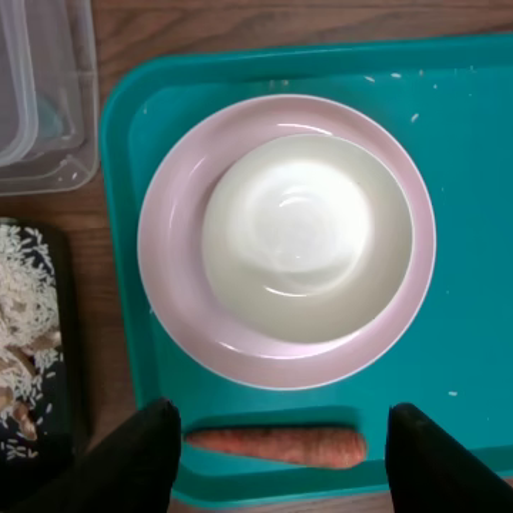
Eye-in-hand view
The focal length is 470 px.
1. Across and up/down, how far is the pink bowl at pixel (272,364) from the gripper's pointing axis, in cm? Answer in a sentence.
The sideways and vertical offset from the gripper's axis to the pink bowl at pixel (272,364) is 0.8 centimeters to the left and 12.9 centimeters down.
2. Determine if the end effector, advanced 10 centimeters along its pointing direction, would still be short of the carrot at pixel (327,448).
yes
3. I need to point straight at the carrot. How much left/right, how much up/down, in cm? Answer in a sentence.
Shift 2.9 centimeters to the right and 18.1 centimeters down.
